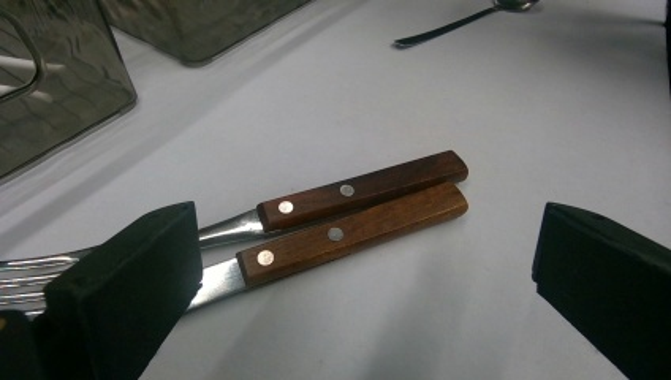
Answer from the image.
Question: Of the point at (22, 113) and the point at (301, 106), which sits deeper in the scene? Use a full sentence.
Answer: Of the point at (22, 113) and the point at (301, 106), the camera is farther from the point at (301, 106).

Question: Give the depth of the point at (534, 64) relative to the camera. (in millimeters) Use a full sentence.
Answer: Measured from the camera, the point at (534, 64) is 253 millimetres away.

Question: Along the viewing direction, how far away is the point at (76, 159) (millimeters)? Tell me briefly.
Answer: The depth of the point at (76, 159) is 155 millimetres.

